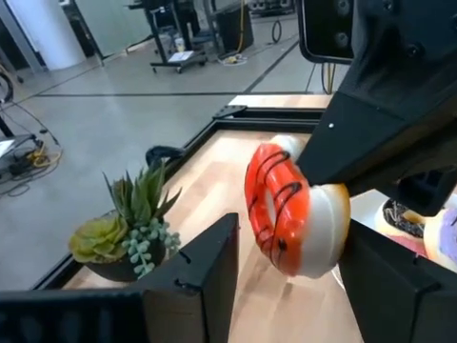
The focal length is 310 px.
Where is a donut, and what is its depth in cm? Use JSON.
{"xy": [299, 213], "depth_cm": 8.8}
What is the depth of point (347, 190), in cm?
10.4
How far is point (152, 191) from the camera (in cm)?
35.5
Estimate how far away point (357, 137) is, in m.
0.099
